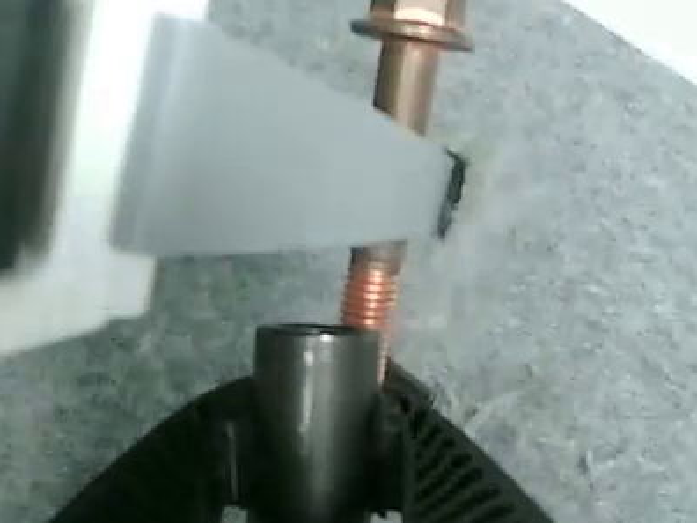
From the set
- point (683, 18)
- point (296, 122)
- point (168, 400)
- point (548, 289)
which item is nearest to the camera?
point (296, 122)

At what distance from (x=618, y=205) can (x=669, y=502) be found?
0.486 ft

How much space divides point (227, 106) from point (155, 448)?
0.048m

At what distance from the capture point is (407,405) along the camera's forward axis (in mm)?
119

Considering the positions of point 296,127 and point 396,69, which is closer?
point 296,127

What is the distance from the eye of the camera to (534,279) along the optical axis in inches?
11.80

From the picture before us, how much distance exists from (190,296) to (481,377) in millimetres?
97

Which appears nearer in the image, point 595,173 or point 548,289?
point 548,289

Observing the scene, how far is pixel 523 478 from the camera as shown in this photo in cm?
23.3

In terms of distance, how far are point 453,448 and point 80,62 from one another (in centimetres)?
6.8

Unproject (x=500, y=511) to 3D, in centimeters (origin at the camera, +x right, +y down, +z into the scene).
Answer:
(1.8, 3.0, 9.6)

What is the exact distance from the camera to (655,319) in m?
0.299

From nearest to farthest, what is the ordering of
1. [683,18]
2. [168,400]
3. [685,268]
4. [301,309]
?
[168,400] → [301,309] → [685,268] → [683,18]

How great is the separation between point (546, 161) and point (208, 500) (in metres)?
0.290

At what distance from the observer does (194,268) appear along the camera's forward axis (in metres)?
0.262

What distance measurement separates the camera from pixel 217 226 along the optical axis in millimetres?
85

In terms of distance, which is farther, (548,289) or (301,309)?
(548,289)

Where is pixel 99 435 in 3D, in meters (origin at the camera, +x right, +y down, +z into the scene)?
(-0.066, 0.046, 0.213)

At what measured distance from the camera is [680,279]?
0.322 m

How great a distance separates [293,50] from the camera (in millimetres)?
372

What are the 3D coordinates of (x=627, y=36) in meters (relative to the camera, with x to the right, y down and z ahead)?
(0.166, -0.134, 0.471)

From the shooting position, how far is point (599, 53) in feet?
1.470
